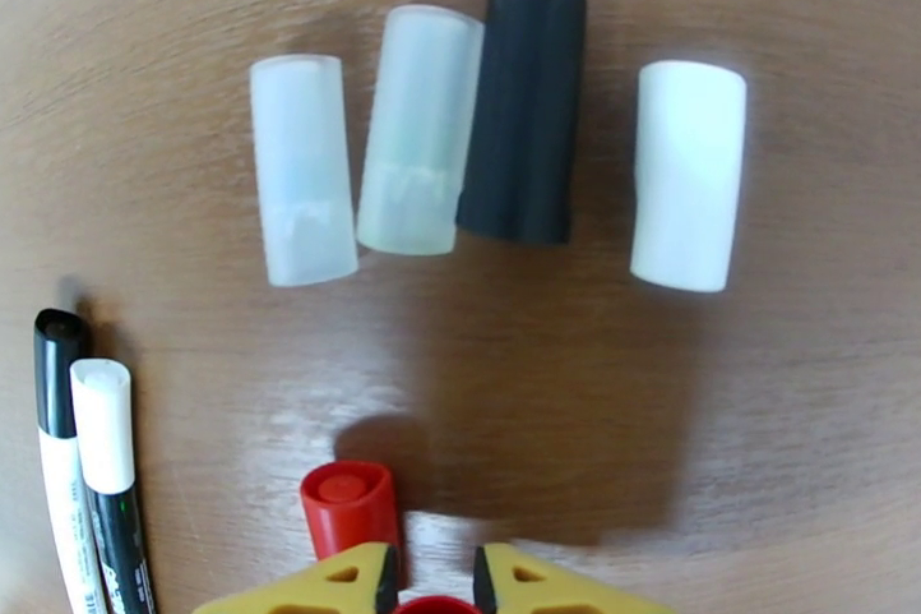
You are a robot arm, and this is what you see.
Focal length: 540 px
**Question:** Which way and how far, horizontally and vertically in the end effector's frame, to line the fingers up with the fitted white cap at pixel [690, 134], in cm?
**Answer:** Right: 3.1 centimeters, then up: 7.3 centimeters.

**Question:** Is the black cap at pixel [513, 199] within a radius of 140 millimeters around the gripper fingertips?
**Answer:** Yep.

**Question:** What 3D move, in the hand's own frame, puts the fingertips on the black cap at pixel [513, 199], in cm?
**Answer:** Right: 0.7 centimeters, then up: 6.1 centimeters, then forward: 1.4 centimeters.

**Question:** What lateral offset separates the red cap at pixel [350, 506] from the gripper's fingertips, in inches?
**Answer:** Left: 0.8 inches.

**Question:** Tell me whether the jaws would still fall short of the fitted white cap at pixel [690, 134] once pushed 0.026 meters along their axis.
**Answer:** Nope.

